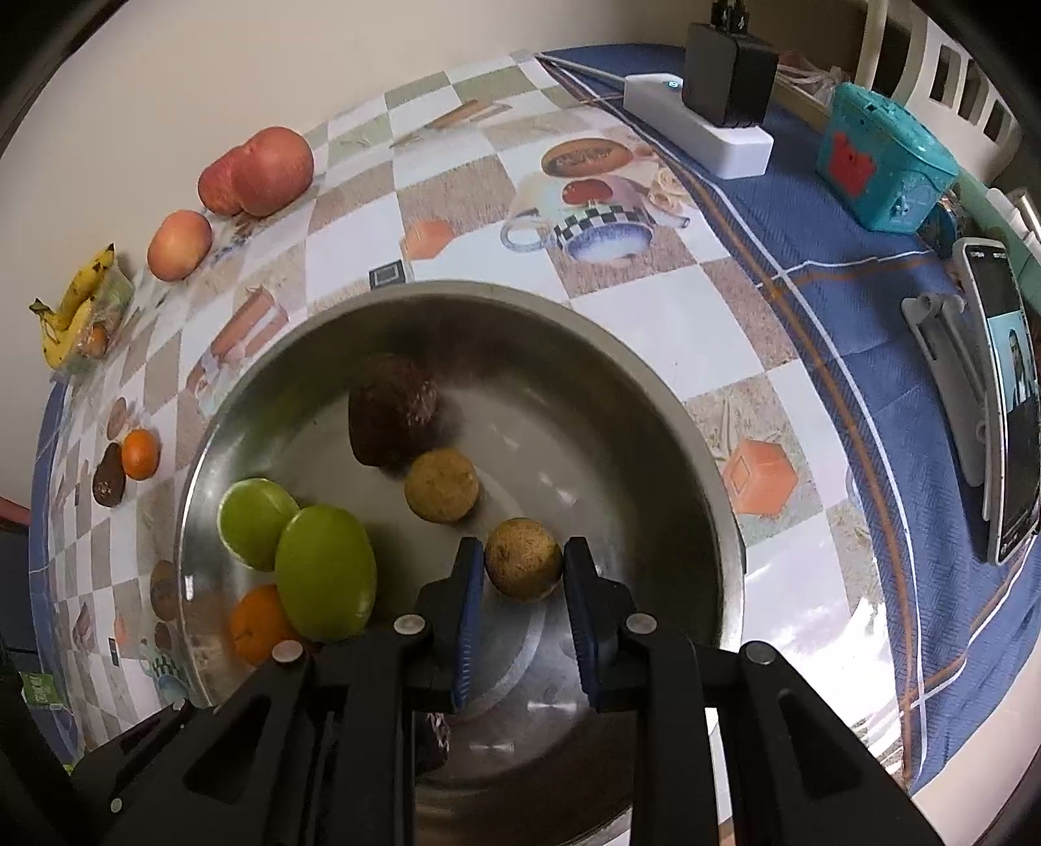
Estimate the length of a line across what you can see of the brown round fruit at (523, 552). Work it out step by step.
True span ≈ 2.7 cm
Opposite edges: (523, 517), (523, 601)
Span in pixels = 601 - 517 = 84 px
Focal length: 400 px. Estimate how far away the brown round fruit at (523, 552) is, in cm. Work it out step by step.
Depth = focal length · true span / span in pixels = 400 · 2.7 / 84 = 12.9 cm
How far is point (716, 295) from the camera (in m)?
0.154
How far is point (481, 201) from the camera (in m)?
0.189
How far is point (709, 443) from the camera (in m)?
0.139
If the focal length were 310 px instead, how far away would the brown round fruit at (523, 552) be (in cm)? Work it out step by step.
Depth = focal length · true span / span in pixels = 310 · 2.7 / 84 = 10.0 cm
